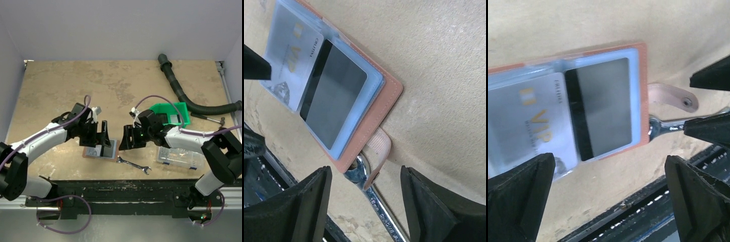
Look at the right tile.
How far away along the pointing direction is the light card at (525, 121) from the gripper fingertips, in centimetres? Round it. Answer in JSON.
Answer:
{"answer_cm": 2}
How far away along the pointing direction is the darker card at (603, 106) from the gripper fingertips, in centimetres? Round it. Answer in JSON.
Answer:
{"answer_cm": 5}
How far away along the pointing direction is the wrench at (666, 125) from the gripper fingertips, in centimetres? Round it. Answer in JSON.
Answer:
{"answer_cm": 8}
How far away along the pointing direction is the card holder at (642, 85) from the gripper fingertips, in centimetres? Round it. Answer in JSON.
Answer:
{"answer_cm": 8}
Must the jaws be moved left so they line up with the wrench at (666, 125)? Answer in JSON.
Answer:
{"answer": false}
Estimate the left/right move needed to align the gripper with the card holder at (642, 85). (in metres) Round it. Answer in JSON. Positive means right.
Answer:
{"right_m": 0.03}
